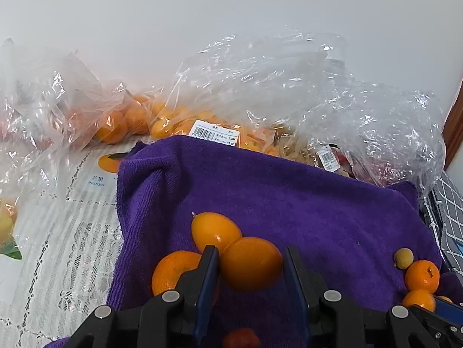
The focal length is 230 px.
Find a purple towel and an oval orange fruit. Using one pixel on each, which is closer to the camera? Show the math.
Purple towel: at (292, 204), depth ≈ 24.5 cm
Oval orange fruit: at (253, 264), depth ≈ 11.2 cm
Depths: 11.2 < 24.5
Answer: oval orange fruit
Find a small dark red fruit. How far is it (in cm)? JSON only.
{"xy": [241, 344], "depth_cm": 10.2}
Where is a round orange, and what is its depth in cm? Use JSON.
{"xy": [170, 273], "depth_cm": 11.5}
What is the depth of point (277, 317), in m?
0.14
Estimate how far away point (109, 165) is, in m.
0.20
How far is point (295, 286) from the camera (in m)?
0.09
